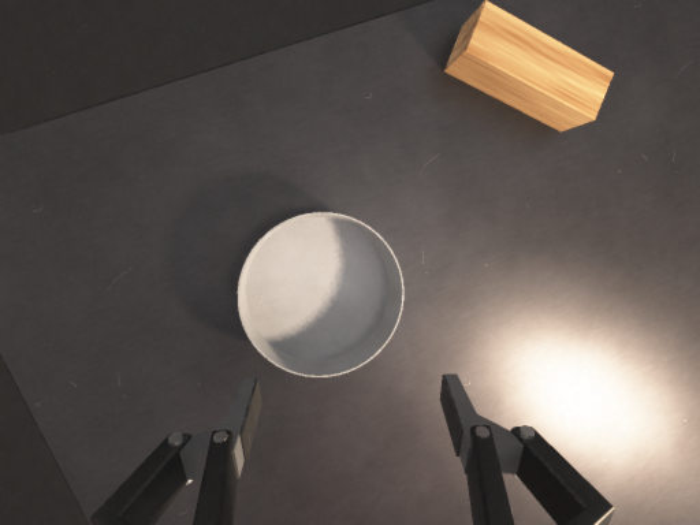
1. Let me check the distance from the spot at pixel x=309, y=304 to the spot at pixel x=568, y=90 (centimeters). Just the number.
22.6
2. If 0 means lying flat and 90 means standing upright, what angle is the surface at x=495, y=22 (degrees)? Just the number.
0
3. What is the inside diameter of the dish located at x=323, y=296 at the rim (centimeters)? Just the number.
10.4
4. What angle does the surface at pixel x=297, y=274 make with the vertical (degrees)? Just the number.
90
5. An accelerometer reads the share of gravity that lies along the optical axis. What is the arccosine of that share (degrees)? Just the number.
11
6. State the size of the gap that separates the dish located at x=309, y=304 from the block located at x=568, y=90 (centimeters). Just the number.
12.6
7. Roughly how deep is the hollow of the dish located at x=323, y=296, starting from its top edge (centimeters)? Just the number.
2.8
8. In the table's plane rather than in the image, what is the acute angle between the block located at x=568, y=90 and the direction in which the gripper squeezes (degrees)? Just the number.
23
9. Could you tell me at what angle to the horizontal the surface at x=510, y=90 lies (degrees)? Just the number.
90
